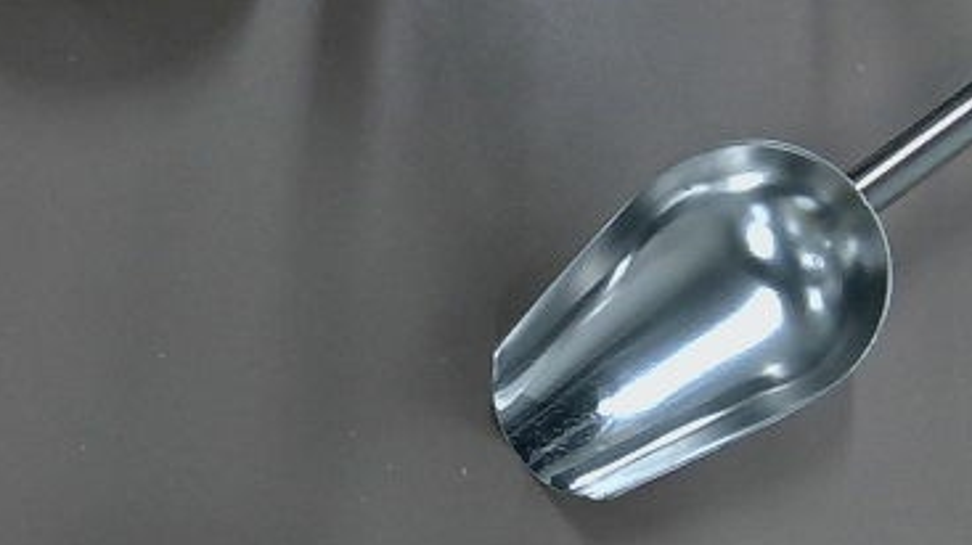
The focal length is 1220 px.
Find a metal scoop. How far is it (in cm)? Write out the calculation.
Position in the image: (727, 300)
Opposite edges: (744, 143), (854, 363)
Size in pixels = √((854 - 744)² + (363 - 143)²) = 246 px
Physical size ≈ 8.7 cm
Distance = focal length × physical size / size in pixels = 1220 × 8.7 / 246 = 43.1 cm
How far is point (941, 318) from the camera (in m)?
0.467
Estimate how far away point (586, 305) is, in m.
0.442
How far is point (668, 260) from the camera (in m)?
0.439
